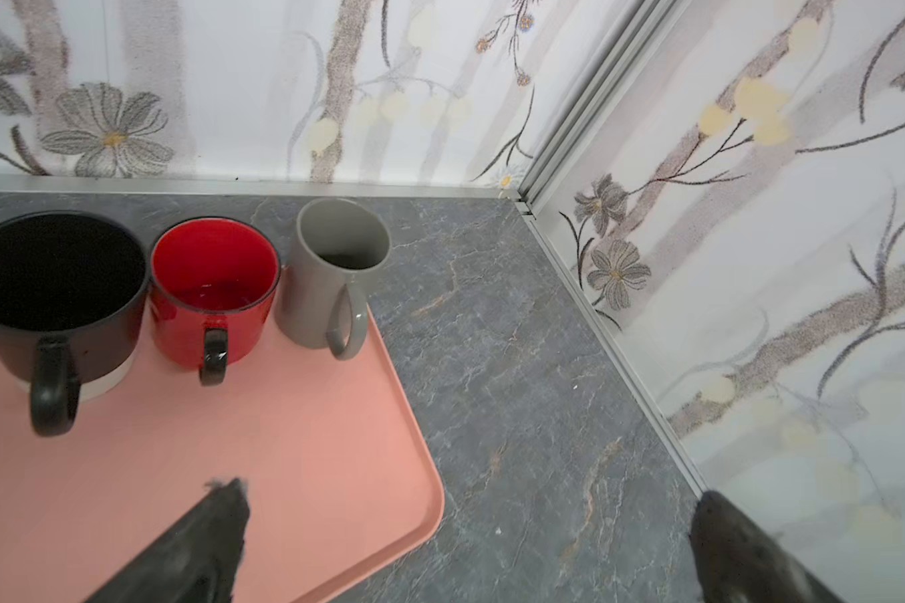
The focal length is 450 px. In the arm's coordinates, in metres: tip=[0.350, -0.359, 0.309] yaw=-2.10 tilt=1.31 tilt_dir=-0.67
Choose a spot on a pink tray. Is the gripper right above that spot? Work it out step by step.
Pink tray: pixel (160, 485)
Spot straight below the gripper: below the image
Offset right in the image ~ -0.084 m
Offset up in the image ~ 0.091 m
Image right, in the arm's axes = (cos(yaw), sin(yaw)) = (cos(-2.10), sin(-2.10)) = (-0.505, -0.863)
Image up, in the arm's axes = (-sin(yaw), cos(yaw)) = (0.863, -0.505)
Move = offset right * image right + offset up * image up = -0.084 * (-0.505, -0.863) + 0.091 * (0.863, -0.505) = (0.121, 0.027) m
New position = tip + move = (0.350, -0.359) + (0.121, 0.027) = (0.471, -0.332) m
Distance to move = sqrt(0.121**2 + 0.027**2) = 0.124 m
Lined up (within 0.02 m)? 0.124 >= 0.02, so no
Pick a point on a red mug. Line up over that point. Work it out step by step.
Red mug: pixel (213, 287)
Spot straight below the gripper: below the image
Offset right in the image ~ -0.106 m
Offset up in the image ~ 0.236 m
Image right, in the arm's axes = (cos(yaw), sin(yaw)) = (cos(-2.10), sin(-2.10)) = (-0.505, -0.863)
Image up, in the arm's axes = (-sin(yaw), cos(yaw)) = (0.863, -0.505)
Move = offset right * image right + offset up * image up = -0.106 * (-0.505, -0.863) + 0.236 * (0.863, -0.505) = (0.257, -0.028) m
New position = tip + move = (0.350, -0.359) + (0.257, -0.028) = (0.607, -0.387) m
Distance to move = sqrt(0.257**2 + (-0.028)**2) = 0.259 m
Lined up before the move (within 0.02 m)? 0.259 >= 0.02, so no
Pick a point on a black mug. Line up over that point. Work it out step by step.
Black mug: pixel (49, 287)
Spot straight below the gripper: below the image
Offset right in the image ~ -0.189 m
Offset up in the image ~ 0.173 m
Image right, in the arm's axes = (cos(yaw), sin(yaw)) = (cos(-2.10), sin(-2.10)) = (-0.505, -0.863)
Image up, in the arm's axes = (-sin(yaw), cos(yaw)) = (0.863, -0.505)
Move = offset right * image right + offset up * image up = -0.189 * (-0.505, -0.863) + 0.173 * (0.863, -0.505) = (0.245, 0.076) m
New position = tip + move = (0.350, -0.359) + (0.245, 0.076) = (0.595, -0.283) m
Distance to move = sqrt(0.245**2 + 0.076**2) = 0.257 m
Lined up before the move (within 0.02 m)? 0.257 >= 0.02, so no
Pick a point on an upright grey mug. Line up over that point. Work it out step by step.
Upright grey mug: pixel (327, 274)
Spot straight below the gripper: below the image
Offset right in the image ~ -0.023 m
Offset up in the image ~ 0.212 m
Image right, in the arm's axes = (cos(yaw), sin(yaw)) = (cos(-2.10), sin(-2.10)) = (-0.505, -0.863)
Image up, in the arm's axes = (-sin(yaw), cos(yaw)) = (0.863, -0.505)
Move = offset right * image right + offset up * image up = -0.023 * (-0.505, -0.863) + 0.212 * (0.863, -0.505) = (0.195, -0.087) m
New position = tip + move = (0.350, -0.359) + (0.195, -0.087) = (0.545, -0.446) m
Distance to move = sqrt(0.195**2 + (-0.087)**2) = 0.214 m
Lined up before the move (within 0.02 m)? 0.214 >= 0.02, so no
